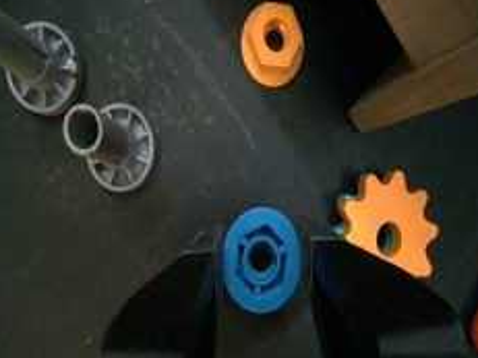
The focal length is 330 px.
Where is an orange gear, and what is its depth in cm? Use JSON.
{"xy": [387, 222], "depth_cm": 16.2}
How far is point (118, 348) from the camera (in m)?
0.071
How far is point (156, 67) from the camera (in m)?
0.168
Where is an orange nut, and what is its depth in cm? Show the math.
Location: (272, 46)
Edges: (243, 44), (303, 44)
Size in the image = 303 - 243 = 60 px
Actual size ≈ 3.1 cm
Distance from the camera = focal length * actual size / size in the image = 330 * 3.1 / 60 = 17.1 cm
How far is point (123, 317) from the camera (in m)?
0.077
